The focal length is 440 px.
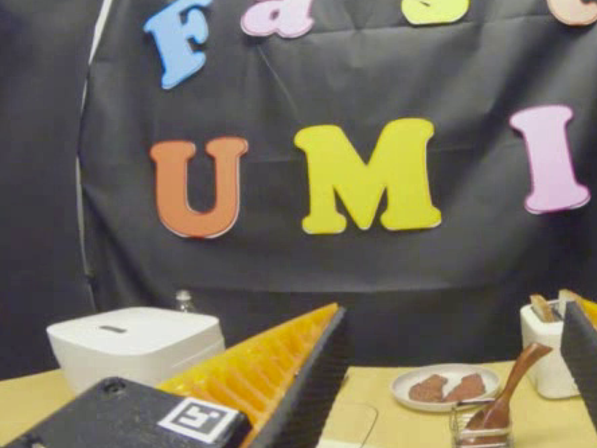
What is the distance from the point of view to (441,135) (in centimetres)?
101.9

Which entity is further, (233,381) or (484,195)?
(484,195)

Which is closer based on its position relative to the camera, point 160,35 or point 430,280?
point 430,280

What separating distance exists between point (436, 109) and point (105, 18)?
1.230 m

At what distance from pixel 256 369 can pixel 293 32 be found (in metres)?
1.202

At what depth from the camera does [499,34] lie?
3.192 ft

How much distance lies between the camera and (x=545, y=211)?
931mm

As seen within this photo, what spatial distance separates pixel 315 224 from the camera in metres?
1.116

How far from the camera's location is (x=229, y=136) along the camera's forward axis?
1.169 m

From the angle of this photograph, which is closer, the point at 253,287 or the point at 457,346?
the point at 457,346

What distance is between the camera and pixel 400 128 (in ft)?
3.454

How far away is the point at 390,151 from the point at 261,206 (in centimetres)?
37.9

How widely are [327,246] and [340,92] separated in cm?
46.1

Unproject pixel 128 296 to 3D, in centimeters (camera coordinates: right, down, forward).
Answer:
(-52.9, 26.5, 121.6)

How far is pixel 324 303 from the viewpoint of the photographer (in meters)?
1.105

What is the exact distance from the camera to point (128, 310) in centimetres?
84.3

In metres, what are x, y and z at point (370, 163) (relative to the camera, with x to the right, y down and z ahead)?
(0.183, -0.174, 1.074)

